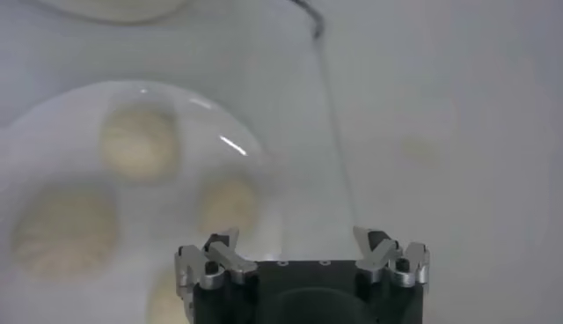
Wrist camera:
<question>What is the depth value of point (42, 151), in inches?</question>
<answer>11.0</answer>
<question>What's the camera's distance to the baozi located at (139, 141), in inches?</question>
<answer>13.1</answer>
<question>I want to know how far the plate located at (52, 114) is from the baozi located at (139, 141). Use inches.</question>
<answer>3.3</answer>
<question>Where along the depth axis is the plate located at (52, 114), counting from the camera, in inches?</question>
<answer>11.2</answer>
<question>Distance between point (442, 311) and point (327, 208) please
Use inches.</question>
<answer>8.4</answer>
<question>Along the viewing direction, how far away is point (468, 123), in inches?</question>
<answer>13.7</answer>
